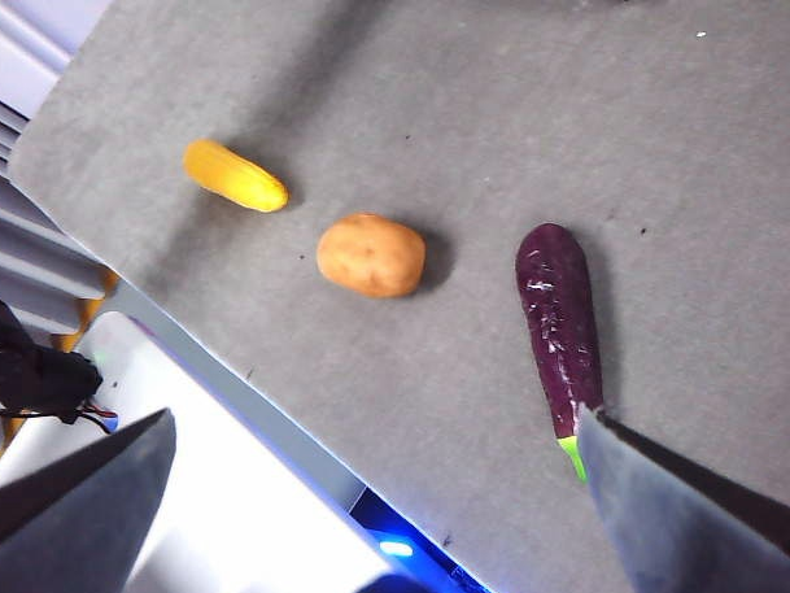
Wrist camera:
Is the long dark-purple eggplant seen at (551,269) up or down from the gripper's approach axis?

down

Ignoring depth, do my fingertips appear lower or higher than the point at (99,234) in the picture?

lower

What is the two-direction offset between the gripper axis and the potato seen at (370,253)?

left: 0.4 in and down: 1.7 in

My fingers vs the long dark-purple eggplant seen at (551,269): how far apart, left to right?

right: 4.3 in

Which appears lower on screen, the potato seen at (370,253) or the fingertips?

the fingertips

